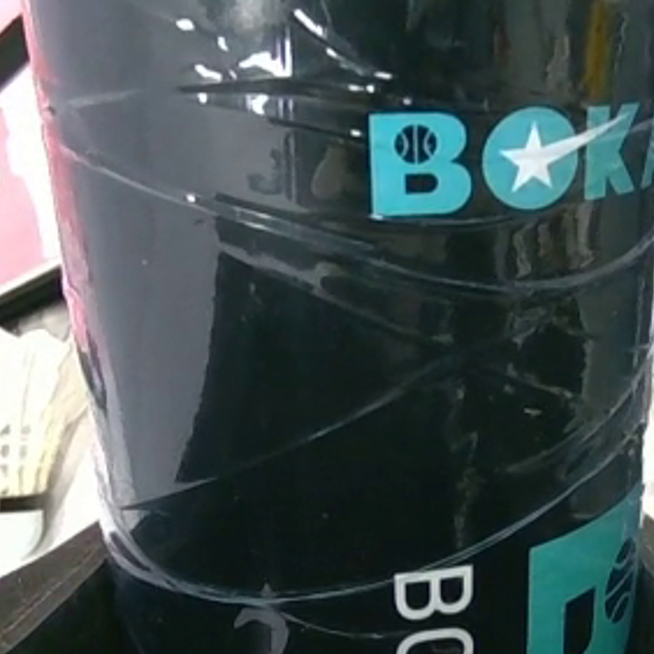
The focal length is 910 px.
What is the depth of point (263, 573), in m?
0.086
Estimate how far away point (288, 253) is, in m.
0.076
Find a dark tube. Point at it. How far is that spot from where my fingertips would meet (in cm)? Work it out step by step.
Where the fingertips would meet: at (387, 515), depth ≈ 14.9 cm
Dark tube: at (376, 367), depth ≈ 7.9 cm
Ahead = object depth - fingertip depth = 7.9 - 14.9 = -7.0 cm
Right of the fingertips ≈ 0.2 cm
Down from the fingertips ≈ -2.2 cm
Total distance = √(ahead² + right² + down²) = √((-7.0)² + 0.2² + (-2.2)²) = 7.3 cm
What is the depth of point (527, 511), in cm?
8.8
